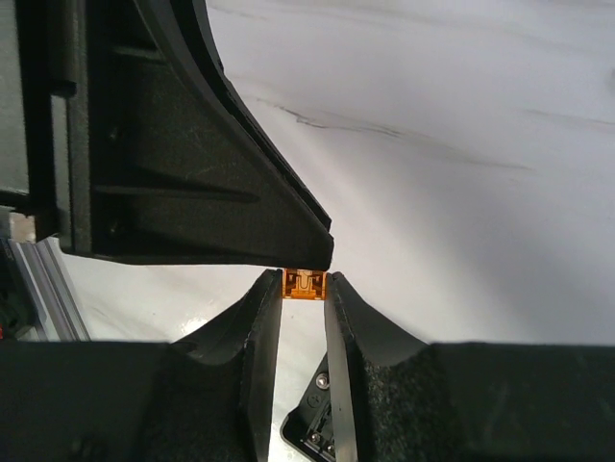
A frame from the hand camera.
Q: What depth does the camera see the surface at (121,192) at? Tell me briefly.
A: The camera sees the surface at (121,192) at a depth of 11.2 cm.
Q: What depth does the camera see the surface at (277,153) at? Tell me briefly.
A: The camera sees the surface at (277,153) at a depth of 15.7 cm.
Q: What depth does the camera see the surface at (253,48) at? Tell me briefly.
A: The camera sees the surface at (253,48) at a depth of 38.0 cm.
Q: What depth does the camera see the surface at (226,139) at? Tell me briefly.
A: The camera sees the surface at (226,139) at a depth of 11.8 cm.
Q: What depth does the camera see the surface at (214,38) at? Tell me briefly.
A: The camera sees the surface at (214,38) at a depth of 39.8 cm.
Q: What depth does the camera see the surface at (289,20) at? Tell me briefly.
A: The camera sees the surface at (289,20) at a depth of 37.8 cm.
